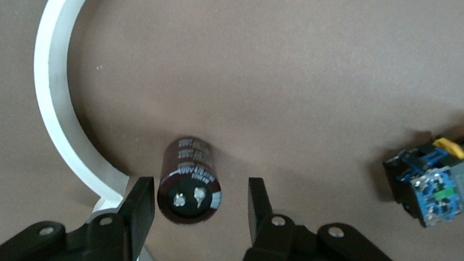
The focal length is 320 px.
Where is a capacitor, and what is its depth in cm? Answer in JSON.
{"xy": [191, 181], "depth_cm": 14.0}
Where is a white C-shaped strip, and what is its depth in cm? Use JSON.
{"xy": [63, 51], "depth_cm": 15.7}
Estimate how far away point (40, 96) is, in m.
0.151
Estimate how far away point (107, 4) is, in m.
0.166
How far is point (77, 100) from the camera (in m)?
0.173
